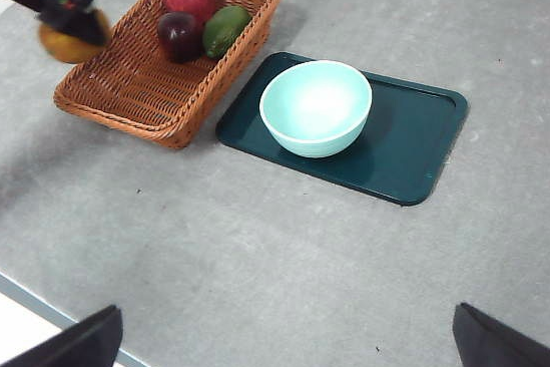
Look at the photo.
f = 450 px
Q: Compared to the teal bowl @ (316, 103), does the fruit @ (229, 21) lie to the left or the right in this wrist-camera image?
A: left
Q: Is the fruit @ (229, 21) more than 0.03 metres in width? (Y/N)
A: Y
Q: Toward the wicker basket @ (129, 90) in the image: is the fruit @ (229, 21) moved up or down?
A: down
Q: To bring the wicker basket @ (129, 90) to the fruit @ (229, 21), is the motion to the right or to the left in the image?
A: right
